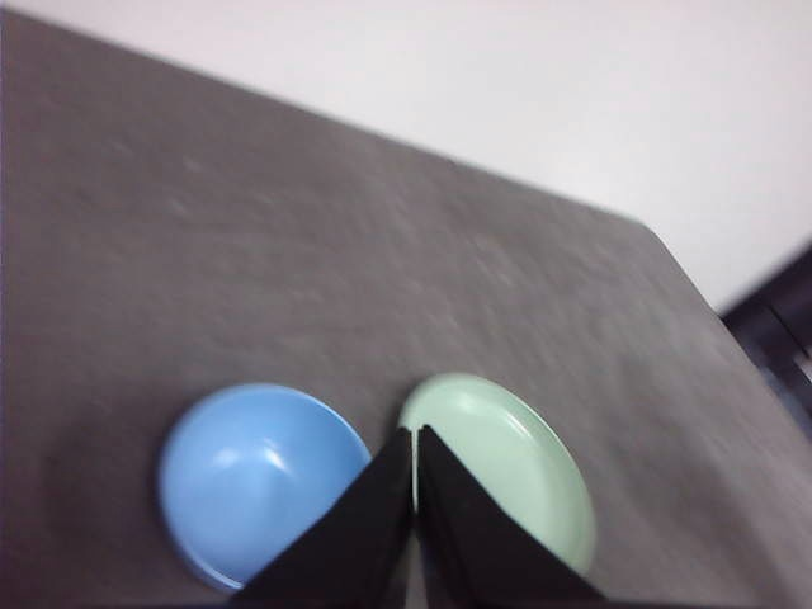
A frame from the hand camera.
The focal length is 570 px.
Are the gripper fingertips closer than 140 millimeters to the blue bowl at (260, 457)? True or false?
false
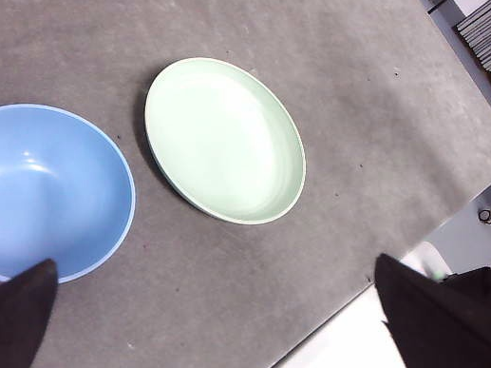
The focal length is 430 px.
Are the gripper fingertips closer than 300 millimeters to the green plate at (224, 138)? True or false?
false
